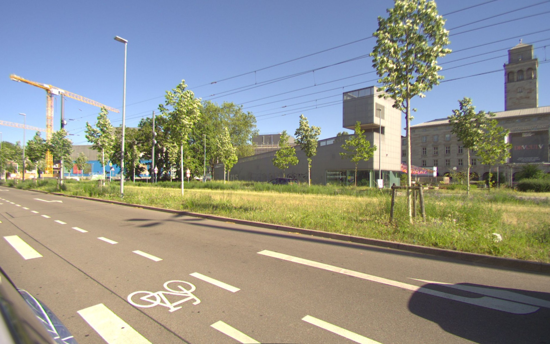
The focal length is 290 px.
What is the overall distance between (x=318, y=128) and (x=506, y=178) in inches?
1417

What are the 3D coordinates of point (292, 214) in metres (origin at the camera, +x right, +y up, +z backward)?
(0.72, -1.41, -9.62)

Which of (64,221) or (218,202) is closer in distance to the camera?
(64,221)

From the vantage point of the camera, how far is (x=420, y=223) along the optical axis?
7.02 m

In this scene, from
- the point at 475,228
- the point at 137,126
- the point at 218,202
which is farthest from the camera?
the point at 137,126

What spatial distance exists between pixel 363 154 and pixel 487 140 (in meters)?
24.0

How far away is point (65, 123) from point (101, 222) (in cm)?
2709

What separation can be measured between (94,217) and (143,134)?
65903 mm

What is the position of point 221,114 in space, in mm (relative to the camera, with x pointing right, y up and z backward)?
(-12821, 14214, -73461)

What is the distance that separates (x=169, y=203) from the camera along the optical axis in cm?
1185

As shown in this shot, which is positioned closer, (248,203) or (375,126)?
(248,203)

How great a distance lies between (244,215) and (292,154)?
1294 inches

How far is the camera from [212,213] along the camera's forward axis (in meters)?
10.0

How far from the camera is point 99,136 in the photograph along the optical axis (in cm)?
2066

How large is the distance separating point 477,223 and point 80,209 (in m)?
14.6

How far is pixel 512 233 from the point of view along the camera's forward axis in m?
5.62

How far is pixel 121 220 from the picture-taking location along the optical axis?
9.63 meters

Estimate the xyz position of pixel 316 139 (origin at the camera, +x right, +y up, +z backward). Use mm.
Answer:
(3538, 2344, -21933)

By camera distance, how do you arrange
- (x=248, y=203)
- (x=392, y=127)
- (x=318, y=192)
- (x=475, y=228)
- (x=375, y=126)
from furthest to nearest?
(x=392, y=127), (x=375, y=126), (x=318, y=192), (x=248, y=203), (x=475, y=228)

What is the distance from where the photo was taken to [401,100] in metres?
7.18

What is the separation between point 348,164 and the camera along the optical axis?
40.2 meters

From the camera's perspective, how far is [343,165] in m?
40.9
